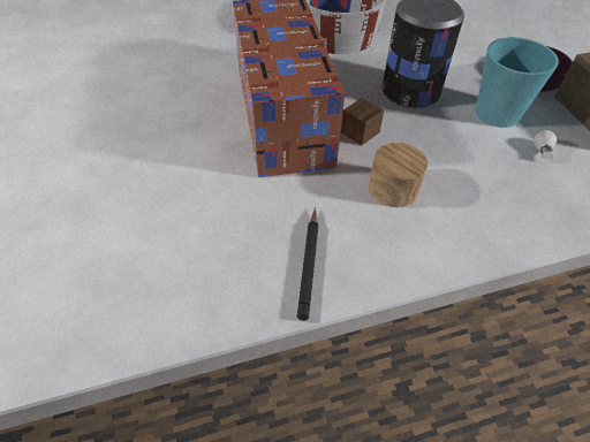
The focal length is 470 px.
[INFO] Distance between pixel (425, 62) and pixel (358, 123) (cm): 10.3
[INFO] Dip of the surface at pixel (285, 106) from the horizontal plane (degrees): 89
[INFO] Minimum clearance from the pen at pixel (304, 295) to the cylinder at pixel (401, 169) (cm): 6.2
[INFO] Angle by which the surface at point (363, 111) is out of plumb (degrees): 90
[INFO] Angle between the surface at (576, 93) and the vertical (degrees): 0
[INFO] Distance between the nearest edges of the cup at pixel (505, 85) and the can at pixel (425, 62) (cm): 3.4
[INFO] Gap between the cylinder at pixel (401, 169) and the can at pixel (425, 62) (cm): 11.1
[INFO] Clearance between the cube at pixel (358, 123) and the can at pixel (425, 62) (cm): 5.3
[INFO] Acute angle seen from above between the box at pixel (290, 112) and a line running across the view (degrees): 80
